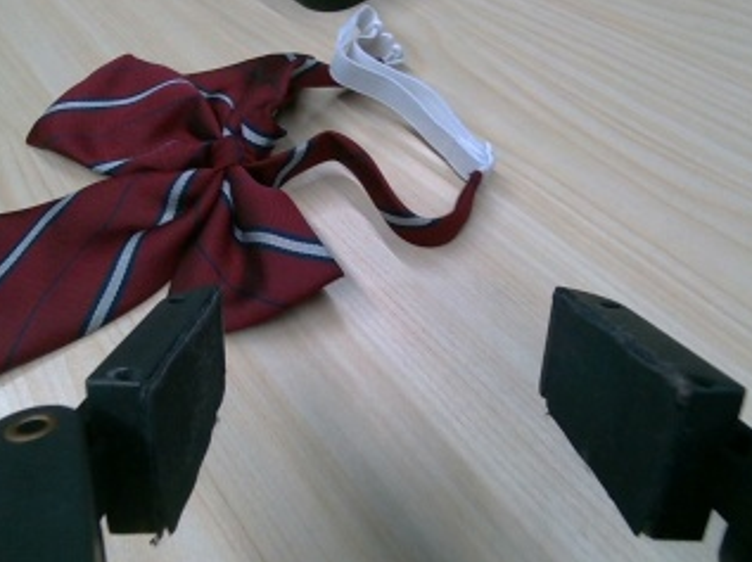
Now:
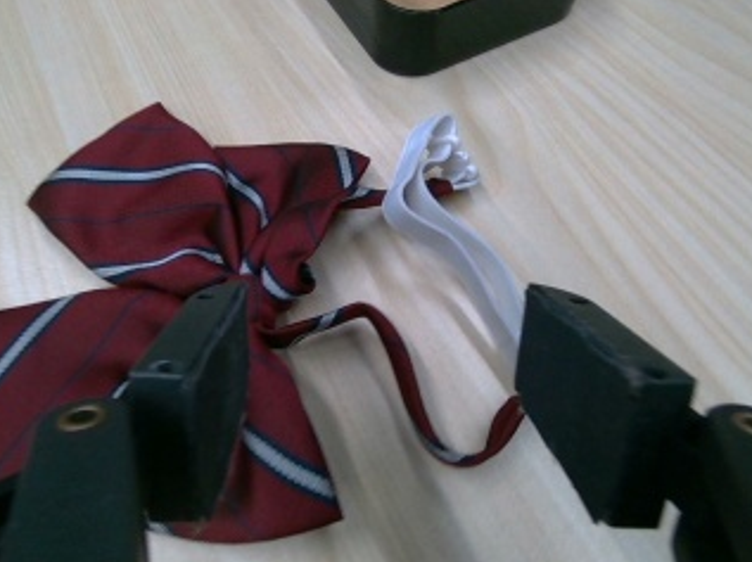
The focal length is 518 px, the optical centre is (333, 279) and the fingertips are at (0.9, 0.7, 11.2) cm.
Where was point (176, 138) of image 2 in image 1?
[149, 72]
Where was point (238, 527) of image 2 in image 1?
[256, 304]
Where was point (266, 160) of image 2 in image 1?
[229, 74]
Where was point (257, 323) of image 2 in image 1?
[242, 163]
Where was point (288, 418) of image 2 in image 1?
[283, 213]
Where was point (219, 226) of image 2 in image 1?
[199, 115]
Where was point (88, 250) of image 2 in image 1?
[87, 155]
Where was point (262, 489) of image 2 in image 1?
[272, 266]
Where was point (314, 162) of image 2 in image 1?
[268, 66]
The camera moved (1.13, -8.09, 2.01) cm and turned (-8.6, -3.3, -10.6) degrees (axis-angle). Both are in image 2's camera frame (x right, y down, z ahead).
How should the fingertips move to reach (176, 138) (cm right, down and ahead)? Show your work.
Match in image 1: (149, 72)
Lens distortion: small
Corrected for the turn = (149, 72) rotated by (8.6, 3.3, 10.6) degrees = (219, -50)
Shift in y = -50 - 138 = -188 px
Pixels from centre = -50 - 279 = -329 px
Depth = (focal length * move down - pixels from centre * move ahead) / shift = (518 * (-8.09) - (-329) * 2.01) / (-188) = (-4190.62 - (-661.29)) / (-188) = -3529.33 / (-188) = 18.8 cm
Right of the camera = (x - centre x) * depth / focal length = (176 - 333) * 18.8 / 518 = -5.7 cm
Down from the camera = (y - centre y) * depth / focal length = (138 - 279) * 18.8 / 518 = -5.1 cm
From the fingertips = (right, down, depth) - fingertips = (-5.7, -5.1, 18.8) - (0.9, 0.7, 11.2) = (-6.6, -5.8, 7.6) cm
Would closing now pinch that exact spot? no
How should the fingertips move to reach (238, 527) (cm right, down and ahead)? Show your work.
Match in image 1: (256, 304)
Lens distortion: small
Corrected for the turn = (256, 304) rotated by (8.6, 3.3, 10.6) degrees = (290, 215)
Shift in y = 215 - 527 = -312 px
Pixels from centre = 215 - 279 = -64 px
Depth = (focal length * move down - pixels from centre * move ahead) / shift = (518 * (-8.09) - (-64) * 2.01) / (-312) = (-4190.62 - (-128.64)) / (-312) = -4061.98 / (-312) = 13.0 cm
Right of the camera = (x - centre x) * depth / focal length = (238 - 333) * 13.0 / 518 = -2.4 cm
Down from the camera = (y - centre y) * depth / focal length = (527 - 279) * 13.0 / 518 = 6.2 cm
From the fingertips = (right, down, depth) - fingertips = (-2.4, 6.2, 13.0) - (0.9, 0.7, 11.2) = (-3.3, 5.5, 1.8) cm
Would closing now pinch that exact spot? no
